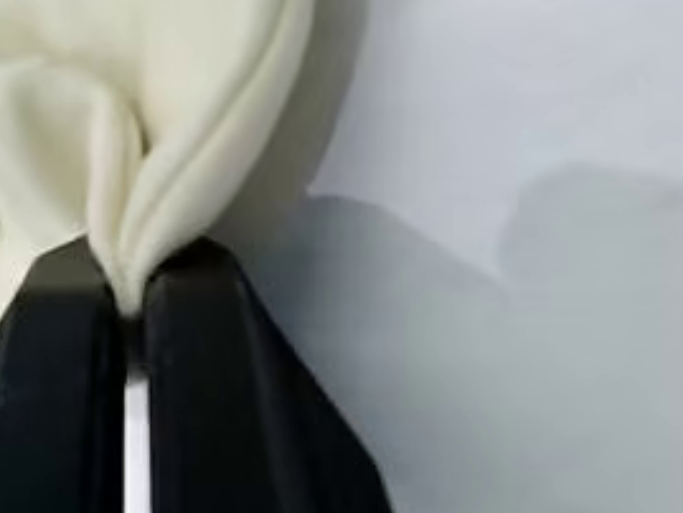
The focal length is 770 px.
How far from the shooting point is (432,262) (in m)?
0.090

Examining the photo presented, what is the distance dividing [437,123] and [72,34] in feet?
0.178

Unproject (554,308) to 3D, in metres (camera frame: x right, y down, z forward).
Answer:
(0.021, 0.005, 0.085)

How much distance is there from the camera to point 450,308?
0.089 metres

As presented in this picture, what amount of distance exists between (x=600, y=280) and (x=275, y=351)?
0.116 feet

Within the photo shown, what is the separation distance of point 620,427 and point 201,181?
0.048 meters

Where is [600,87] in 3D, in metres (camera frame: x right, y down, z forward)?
(0.026, -0.017, 0.084)

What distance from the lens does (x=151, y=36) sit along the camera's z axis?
0.094m

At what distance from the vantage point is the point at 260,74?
84 millimetres

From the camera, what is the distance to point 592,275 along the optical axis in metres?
0.084

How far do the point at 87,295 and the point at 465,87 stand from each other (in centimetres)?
4.8

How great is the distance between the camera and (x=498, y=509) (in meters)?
0.086

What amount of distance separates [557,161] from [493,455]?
3.2cm

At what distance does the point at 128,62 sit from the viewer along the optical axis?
9.6cm

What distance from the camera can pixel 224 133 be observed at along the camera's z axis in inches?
3.23

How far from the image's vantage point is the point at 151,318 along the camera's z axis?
2.80 inches

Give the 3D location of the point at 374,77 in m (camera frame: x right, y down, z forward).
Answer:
(0.004, -0.021, 0.093)
